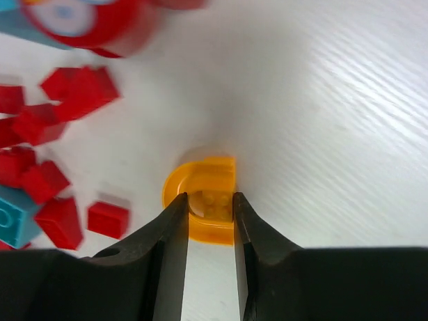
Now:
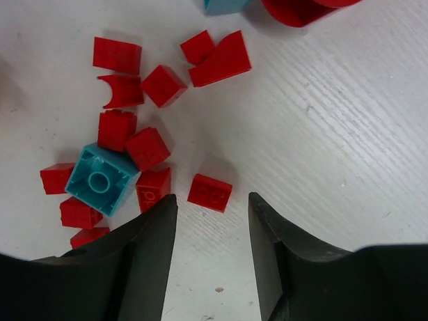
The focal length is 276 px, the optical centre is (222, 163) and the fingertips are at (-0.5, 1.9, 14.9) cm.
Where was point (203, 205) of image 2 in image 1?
[102, 232]
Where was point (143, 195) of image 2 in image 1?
[46, 226]
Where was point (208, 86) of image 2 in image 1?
[87, 118]
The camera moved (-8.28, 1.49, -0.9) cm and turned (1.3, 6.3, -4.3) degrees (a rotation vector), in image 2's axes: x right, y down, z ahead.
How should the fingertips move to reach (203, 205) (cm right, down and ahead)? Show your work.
Match in image 1: (102, 232)
Lens distortion: small
Without the rotation = (102, 232) rotated by (-1.3, -6.3, 4.3) degrees = (58, 232)
Shift in x = 58 − 203 = -145 px
Pixels from centre = 58 − 222 = -164 px
Depth = (focal length × move right − pixels from centre × move ahead) ÷ shift = (276 × (-8.28) − (-164) × (-0.9)) ÷ (-145) = (-2285.28 − 147.6) ÷ (-145) = -2432.88 ÷ (-145) = 16.8 cm
Right of the camera = (x − centre x) × depth ÷ focal length = (203 − 222) × 16.8 ÷ 276 = -1.2 cm
Down from the camera = (y − centre y) × depth ÷ focal length = (205 − 163) × 16.8 ÷ 276 = 2.6 cm
Offset = (right, down, depth) − fingertips = (-1.2, 2.6, 16.8) − (-0.5, 1.9, 14.9) = (-0.7, 0.7, 1.9) cm
Would closing now pinch that exact spot? no
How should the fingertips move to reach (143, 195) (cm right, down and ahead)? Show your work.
Match in image 1: (46, 226)
Lens distortion: small
Without the rotation = (46, 226) rotated by (-1.3, -6.3, 4.3) degrees = (-6, 222)
Shift in x = -6 − 143 = -149 px
Pixels from centre = -6 − 222 = -228 px
Depth = (focal length × move right − pixels from centre × move ahead) ÷ shift = (276 × (-8.28) − (-228) × (-0.9)) ÷ (-149) = (-2285.28 − 205.2) ÷ (-149) = -2490.48 ÷ (-149) = 16.7 cm
Right of the camera = (x − centre x) × depth ÷ focal length = (143 − 222) × 16.7 ÷ 276 = -4.8 cm
Down from the camera = (y − centre y) × depth ÷ focal length = (195 − 163) × 16.7 ÷ 276 = 1.9 cm
Offset = (right, down, depth) − fingertips = (-4.8, 1.9, 16.7) − (-0.5, 1.9, 14.9) = (-4.3, 0.0, 1.8) cm
Would closing now pinch that exact spot? maybe
